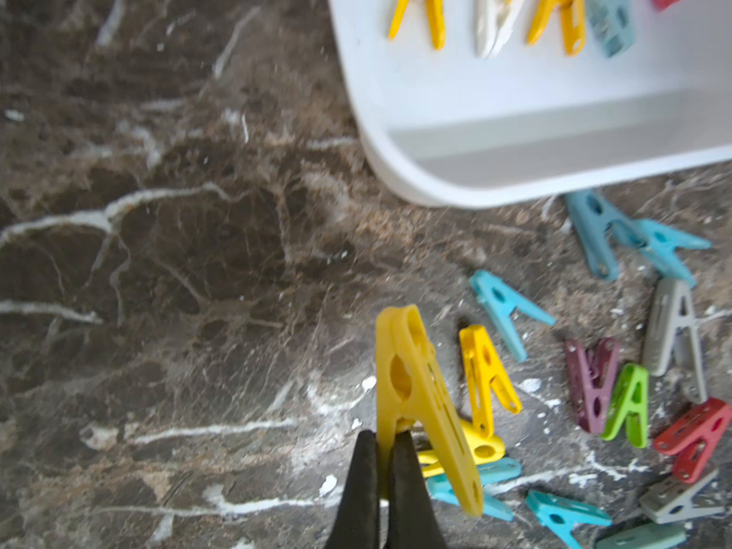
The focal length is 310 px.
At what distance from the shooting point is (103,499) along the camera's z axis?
163mm

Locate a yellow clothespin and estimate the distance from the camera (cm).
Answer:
[415, 394], 7.8 cm

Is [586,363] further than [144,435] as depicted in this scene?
Yes

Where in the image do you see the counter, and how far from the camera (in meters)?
(137, 284), 0.161 meters

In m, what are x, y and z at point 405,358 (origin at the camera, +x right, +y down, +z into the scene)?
(0.010, 0.020, 0.078)

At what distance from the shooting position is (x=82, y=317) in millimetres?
159

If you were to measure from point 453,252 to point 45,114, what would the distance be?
0.703 feet

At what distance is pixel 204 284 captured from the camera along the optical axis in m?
0.165

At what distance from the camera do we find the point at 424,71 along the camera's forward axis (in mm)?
170

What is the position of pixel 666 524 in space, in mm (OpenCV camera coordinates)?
(200, 155, 192)

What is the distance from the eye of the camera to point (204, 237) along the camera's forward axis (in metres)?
0.164

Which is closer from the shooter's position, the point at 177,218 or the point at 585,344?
the point at 177,218

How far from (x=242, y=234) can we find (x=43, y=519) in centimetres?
16.4

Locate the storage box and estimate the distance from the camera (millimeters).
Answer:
(422,185), 108 millimeters

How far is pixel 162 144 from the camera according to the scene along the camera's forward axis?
160mm

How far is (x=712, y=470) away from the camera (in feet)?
0.626

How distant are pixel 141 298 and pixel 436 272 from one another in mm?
156

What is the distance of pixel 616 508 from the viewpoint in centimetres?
19.7

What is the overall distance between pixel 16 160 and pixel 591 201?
0.301m
